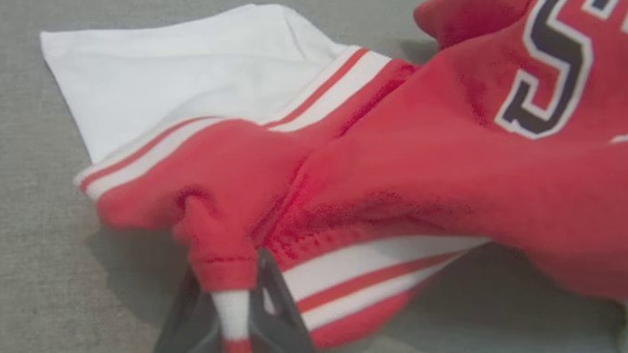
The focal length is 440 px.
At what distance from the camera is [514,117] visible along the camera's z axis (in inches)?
6.79

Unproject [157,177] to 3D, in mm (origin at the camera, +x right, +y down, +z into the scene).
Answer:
(-37, 0, 100)

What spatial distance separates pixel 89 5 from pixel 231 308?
20.1 cm

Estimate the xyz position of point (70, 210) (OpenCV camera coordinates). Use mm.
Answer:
(-78, 10, 131)

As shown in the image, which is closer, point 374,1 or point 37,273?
point 37,273

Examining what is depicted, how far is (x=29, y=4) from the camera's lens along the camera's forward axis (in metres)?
0.204

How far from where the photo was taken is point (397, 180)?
10.4cm

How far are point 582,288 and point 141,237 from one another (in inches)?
4.83

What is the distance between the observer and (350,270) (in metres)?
0.108

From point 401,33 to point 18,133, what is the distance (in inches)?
8.16

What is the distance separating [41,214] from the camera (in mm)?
128

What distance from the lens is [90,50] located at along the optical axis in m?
0.182

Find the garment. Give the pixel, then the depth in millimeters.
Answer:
[476, 157], 111 millimeters

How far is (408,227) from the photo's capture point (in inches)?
4.32

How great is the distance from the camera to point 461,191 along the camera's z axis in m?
0.102

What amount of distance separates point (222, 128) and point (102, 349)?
68 millimetres

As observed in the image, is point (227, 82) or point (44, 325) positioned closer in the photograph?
point (44, 325)

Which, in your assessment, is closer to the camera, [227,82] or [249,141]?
[249,141]
